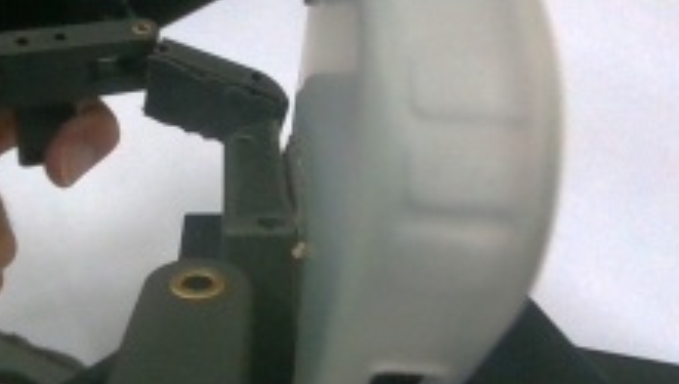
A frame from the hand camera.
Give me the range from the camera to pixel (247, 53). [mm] 441 millimeters
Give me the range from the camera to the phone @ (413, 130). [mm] 50 millimeters
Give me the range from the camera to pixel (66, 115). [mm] 180 millimeters
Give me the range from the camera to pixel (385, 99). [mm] 52 millimeters
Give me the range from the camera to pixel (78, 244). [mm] 335 millimeters
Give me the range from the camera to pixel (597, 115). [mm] 340 millimeters
